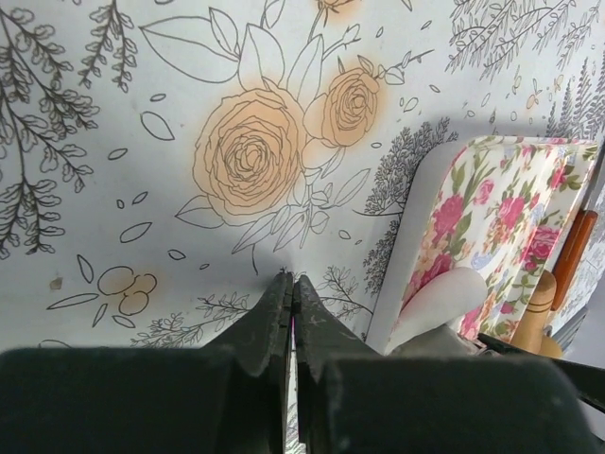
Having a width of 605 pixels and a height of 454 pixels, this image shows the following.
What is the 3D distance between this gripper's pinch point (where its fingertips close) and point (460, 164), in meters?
0.10

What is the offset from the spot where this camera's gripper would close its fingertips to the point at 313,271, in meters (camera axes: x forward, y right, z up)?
(0.012, 0.008, 0.003)

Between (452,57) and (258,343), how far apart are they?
0.14m

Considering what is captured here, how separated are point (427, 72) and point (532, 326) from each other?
342mm

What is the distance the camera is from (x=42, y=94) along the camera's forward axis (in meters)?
0.08

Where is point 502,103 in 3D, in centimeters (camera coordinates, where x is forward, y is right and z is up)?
(20.7, 10.1, 6.3)

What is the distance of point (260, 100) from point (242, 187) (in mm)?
26

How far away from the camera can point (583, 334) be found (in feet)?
2.50

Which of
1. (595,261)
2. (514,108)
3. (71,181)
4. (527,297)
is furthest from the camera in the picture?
(595,261)

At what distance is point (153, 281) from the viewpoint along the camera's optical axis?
0.375ft

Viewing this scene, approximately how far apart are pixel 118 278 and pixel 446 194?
15.2 cm

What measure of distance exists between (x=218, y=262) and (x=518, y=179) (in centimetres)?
20.5

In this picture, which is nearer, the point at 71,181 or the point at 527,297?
the point at 71,181

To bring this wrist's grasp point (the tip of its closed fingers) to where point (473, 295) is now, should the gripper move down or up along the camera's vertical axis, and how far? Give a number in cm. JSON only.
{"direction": "down", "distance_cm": 2.2}

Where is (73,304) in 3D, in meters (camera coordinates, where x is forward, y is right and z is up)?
(0.101, -0.058, -0.020)

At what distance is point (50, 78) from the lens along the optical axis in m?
0.08

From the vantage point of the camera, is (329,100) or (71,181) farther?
(329,100)

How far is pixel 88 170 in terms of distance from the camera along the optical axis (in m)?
0.09

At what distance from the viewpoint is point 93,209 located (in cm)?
9.5

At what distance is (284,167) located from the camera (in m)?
0.13

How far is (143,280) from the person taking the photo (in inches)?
4.39

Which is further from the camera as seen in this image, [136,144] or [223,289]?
[223,289]

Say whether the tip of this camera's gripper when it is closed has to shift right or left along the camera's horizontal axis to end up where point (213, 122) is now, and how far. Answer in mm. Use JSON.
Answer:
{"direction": "left", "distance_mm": 19}

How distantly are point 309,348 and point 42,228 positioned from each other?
0.07 metres

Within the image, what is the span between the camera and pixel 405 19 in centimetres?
13.8

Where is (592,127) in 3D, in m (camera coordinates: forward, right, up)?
(0.321, 0.228, 0.078)

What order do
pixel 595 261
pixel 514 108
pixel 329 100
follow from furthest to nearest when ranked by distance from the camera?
pixel 595 261, pixel 514 108, pixel 329 100
